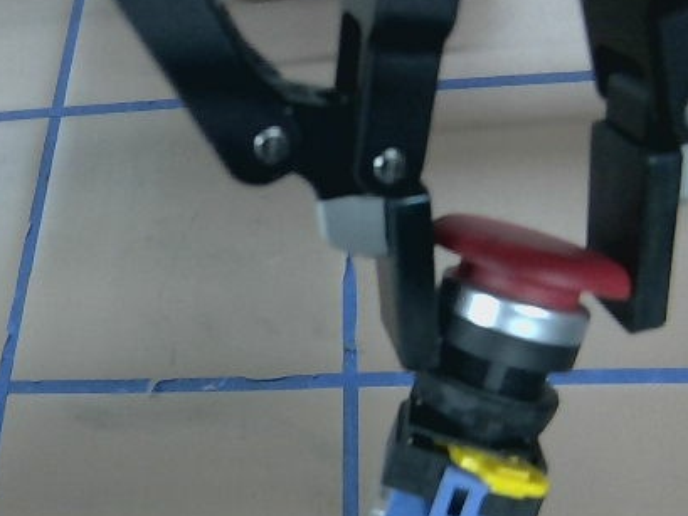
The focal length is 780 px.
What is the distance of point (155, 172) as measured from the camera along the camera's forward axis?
1.956 feet

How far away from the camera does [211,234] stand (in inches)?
22.22

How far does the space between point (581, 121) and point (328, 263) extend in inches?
8.35

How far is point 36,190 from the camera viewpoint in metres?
0.60

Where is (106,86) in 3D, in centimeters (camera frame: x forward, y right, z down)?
(64.2, -19.4, -14.0)

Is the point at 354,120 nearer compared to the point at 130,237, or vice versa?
the point at 354,120

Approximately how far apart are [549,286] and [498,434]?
4.0 cm

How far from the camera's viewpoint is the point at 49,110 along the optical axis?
2.086 ft

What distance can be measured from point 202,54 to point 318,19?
1.821 ft

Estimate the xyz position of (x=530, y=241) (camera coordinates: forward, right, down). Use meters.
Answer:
(0.180, 0.042, -0.004)

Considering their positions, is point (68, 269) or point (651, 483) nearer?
point (651, 483)

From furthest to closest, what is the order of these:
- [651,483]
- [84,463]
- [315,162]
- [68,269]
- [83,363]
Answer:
[68,269] → [83,363] → [84,463] → [651,483] → [315,162]

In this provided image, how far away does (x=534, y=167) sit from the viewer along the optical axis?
1.864 feet

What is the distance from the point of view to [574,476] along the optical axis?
0.46 m

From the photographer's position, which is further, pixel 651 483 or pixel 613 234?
pixel 651 483

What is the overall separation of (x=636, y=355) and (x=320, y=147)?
0.41 m

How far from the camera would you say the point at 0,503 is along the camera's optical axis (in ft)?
1.58

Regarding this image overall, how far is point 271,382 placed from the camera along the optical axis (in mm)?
506

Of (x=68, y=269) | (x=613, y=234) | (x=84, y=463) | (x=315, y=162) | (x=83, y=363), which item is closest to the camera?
(x=315, y=162)

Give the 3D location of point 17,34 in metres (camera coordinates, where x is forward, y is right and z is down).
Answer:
(0.680, -0.284, -0.194)

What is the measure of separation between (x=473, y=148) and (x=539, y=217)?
73 millimetres

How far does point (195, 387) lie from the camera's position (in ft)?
1.67

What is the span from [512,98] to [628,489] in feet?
0.97
